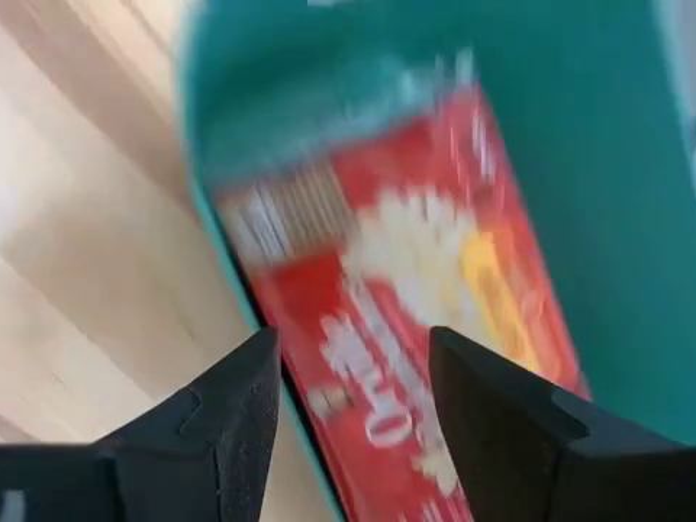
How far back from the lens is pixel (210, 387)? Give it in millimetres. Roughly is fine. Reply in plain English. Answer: Close to 72 mm.
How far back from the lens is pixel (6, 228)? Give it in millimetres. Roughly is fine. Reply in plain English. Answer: Close to 182 mm.
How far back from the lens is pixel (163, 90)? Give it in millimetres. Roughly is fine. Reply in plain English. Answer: Close to 209 mm.
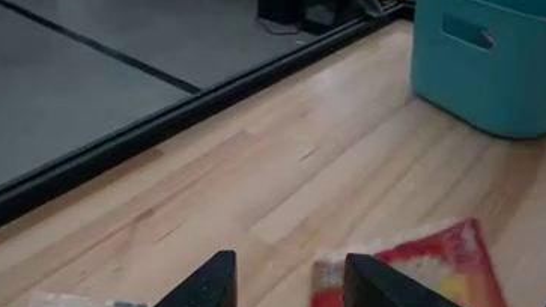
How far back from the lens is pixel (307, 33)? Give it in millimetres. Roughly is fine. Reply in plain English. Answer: Close to 3089 mm.
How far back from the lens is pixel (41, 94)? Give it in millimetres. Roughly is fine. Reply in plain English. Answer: Close to 2194 mm.
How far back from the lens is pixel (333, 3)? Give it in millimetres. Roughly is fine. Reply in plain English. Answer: Close to 2893 mm.
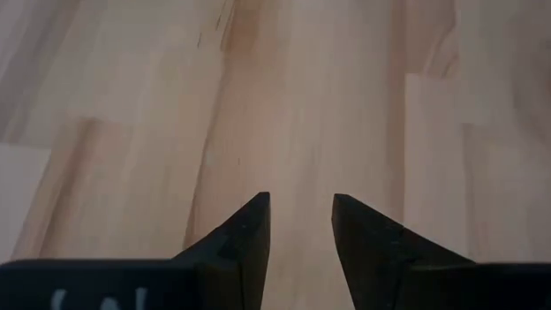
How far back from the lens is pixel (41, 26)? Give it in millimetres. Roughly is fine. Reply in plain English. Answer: Close to 202 mm.
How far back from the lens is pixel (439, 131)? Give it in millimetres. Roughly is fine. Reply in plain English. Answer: Close to 211 mm.
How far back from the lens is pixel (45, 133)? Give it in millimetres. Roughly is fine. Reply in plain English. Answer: Close to 180 mm.
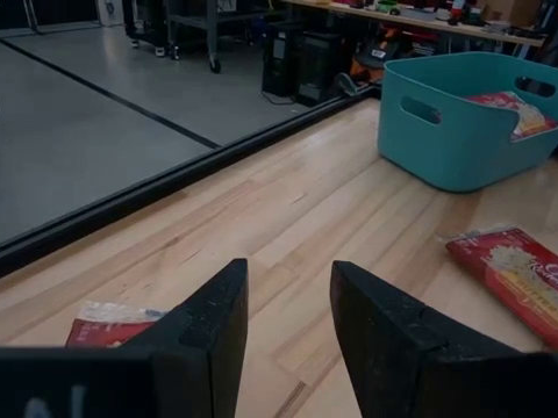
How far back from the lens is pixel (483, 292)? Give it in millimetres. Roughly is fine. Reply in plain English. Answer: Close to 345 mm.
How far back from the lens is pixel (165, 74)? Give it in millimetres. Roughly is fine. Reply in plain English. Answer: Close to 3393 mm.
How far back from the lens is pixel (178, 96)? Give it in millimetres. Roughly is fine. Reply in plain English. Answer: Close to 2947 mm.
